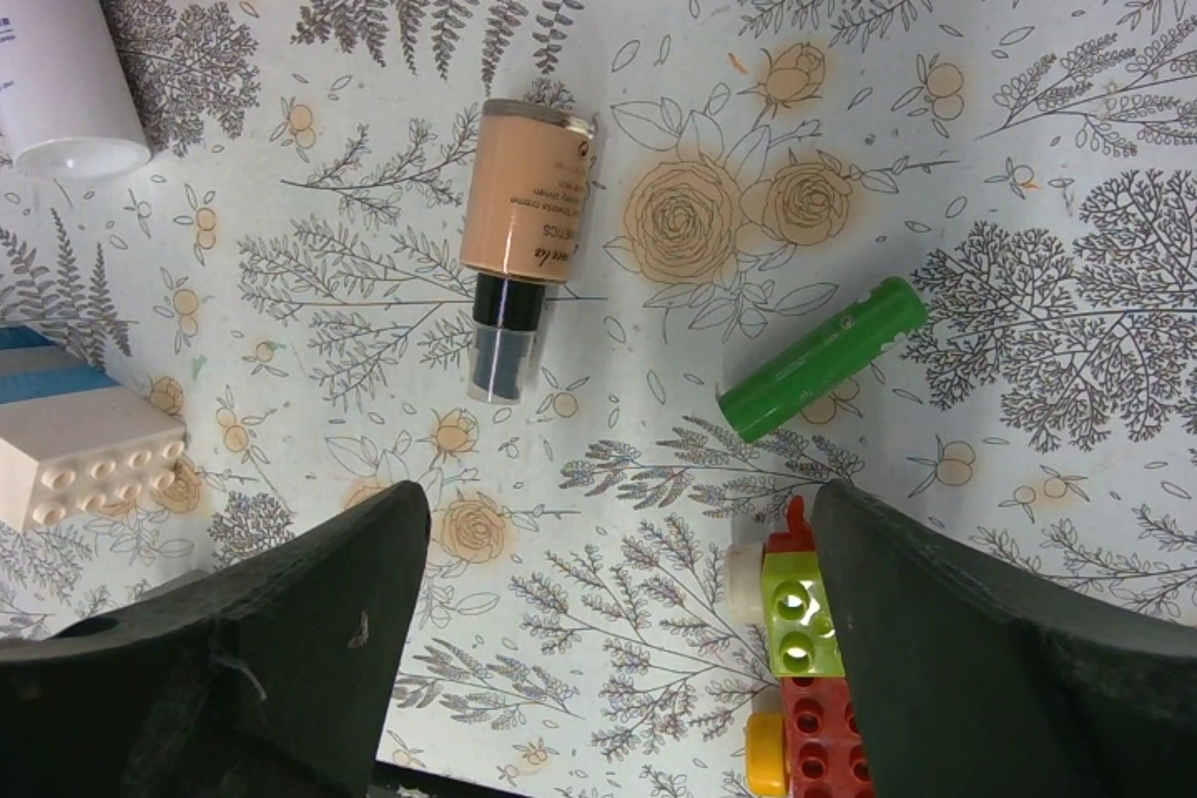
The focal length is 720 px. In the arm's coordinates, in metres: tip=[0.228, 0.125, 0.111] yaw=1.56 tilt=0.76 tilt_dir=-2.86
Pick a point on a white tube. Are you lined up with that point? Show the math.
White tube: at (42, 42)
Going straight down, the gripper lands at: (705, 413)
Error right in the image ≈ -0.232 m
Error up in the image ≈ 0.133 m
Image right, in the arm's axes = (cos(yaw), sin(yaw)) = (cos(1.56), sin(1.56)) = (0.011, 1.000)
Image up, in the arm's axes = (-sin(yaw), cos(yaw)) = (-1.000, 0.011)
Move = error right × image right + error up × image up = -0.232 × (0.011, 1.000) + 0.133 × (-1.000, 0.011) = (-0.136, -0.231) m
Target = tip + move = (0.228, 0.125) + (-0.136, -0.231) = (0.092, -0.106) m
Length of the move = √((-0.136)² + (-0.231)²) = 0.268 m
Lined up (within 0.02 m)? 0.268 ≥ 0.02, so no
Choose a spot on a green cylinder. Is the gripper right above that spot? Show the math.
Green cylinder: at (848, 339)
Going straight down, the gripper lands at: (705, 413)
Error right in the image ≈ 0.046 m
Error up in the image ≈ 0.027 m
Image right, in the arm's axes = (cos(yaw), sin(yaw)) = (cos(1.56), sin(1.56)) = (0.011, 1.000)
Image up, in the arm's axes = (-sin(yaw), cos(yaw)) = (-1.000, 0.011)
Move = error right × image right + error up × image up = 0.046 × (0.011, 1.000) + 0.027 × (-1.000, 0.011) = (-0.026, 0.046) m
Target = tip + move = (0.228, 0.125) + (-0.026, 0.046) = (0.202, 0.171) m
Length of the move = √((-0.026)² + 0.046²) = 0.053 m
Lined up (within 0.02 m)? 0.053 ≥ 0.02, so no
